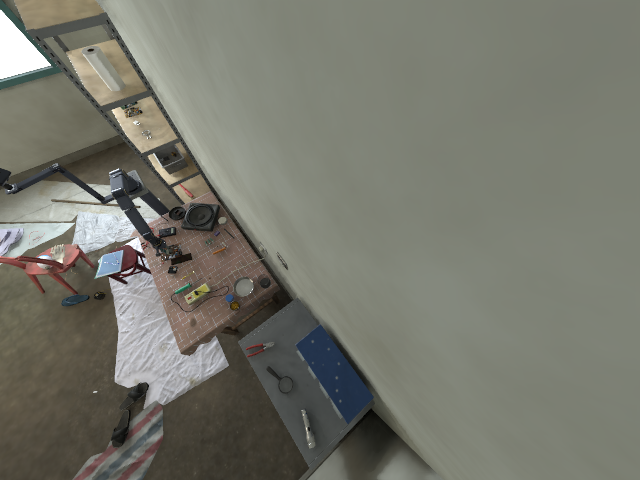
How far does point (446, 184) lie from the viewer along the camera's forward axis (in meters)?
0.152

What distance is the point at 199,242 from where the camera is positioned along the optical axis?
1.838 metres

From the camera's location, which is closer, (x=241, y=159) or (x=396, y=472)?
(x=241, y=159)

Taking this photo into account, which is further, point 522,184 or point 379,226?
point 379,226

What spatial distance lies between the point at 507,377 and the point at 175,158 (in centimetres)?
309.3

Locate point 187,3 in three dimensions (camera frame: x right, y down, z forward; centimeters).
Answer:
(-19.7, -35.2, 33.4)

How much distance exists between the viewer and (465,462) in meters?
0.492

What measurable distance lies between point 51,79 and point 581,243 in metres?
4.293

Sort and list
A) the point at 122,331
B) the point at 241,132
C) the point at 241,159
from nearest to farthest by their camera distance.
1. the point at 241,132
2. the point at 241,159
3. the point at 122,331

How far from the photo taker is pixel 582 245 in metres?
0.110

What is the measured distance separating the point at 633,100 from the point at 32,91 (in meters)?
4.343

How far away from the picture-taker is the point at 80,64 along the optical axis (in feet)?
5.911

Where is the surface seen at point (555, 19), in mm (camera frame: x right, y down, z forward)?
(84, -79, 80)

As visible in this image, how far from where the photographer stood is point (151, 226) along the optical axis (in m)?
1.889

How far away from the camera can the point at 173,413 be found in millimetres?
1930

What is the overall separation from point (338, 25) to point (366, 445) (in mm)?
2051

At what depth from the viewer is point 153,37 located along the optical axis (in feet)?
2.219

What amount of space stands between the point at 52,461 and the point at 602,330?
3.278 meters

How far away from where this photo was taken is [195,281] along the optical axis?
167.3 cm

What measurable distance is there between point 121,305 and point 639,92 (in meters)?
3.155

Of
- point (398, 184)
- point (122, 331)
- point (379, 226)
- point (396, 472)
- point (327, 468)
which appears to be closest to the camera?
point (398, 184)

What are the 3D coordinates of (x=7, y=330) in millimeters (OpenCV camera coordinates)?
(-3019, 874, 2169)
